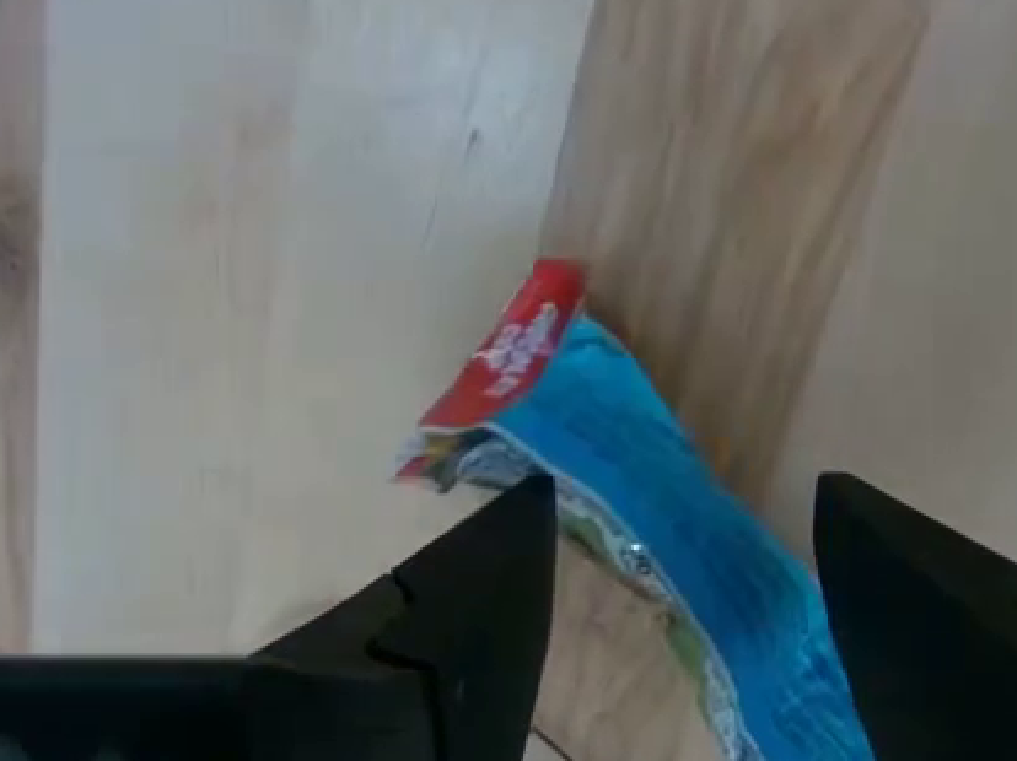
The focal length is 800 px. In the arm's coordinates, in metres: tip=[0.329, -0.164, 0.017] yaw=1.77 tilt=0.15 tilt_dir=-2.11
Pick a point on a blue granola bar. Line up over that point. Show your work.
Blue granola bar: pixel (671, 538)
Where the gripper would land: (692, 489)
Error right in the picture ~ -0.002 m
Error up in the picture ~ -0.007 m
Picture right, in the arm's axes = (cos(yaw), sin(yaw)) = (cos(1.77), sin(1.77)) = (-0.198, 0.980)
Picture up, in the arm's axes = (-sin(yaw), cos(yaw)) = (-0.980, -0.198)
Move = error right * picture right + error up * picture up = -0.002 * (-0.198, 0.980) + (-0.007) * (-0.980, -0.198) = (0.007, -0.001) m
New position = tip + move = (0.329, -0.164) + (0.007, -0.001) = (0.336, -0.165) m
Distance to move = sqrt(0.007**2 + (-0.001)**2) = 0.007 m
Lined up before moving (within 0.02 m)? 0.007 < 0.02, so yes
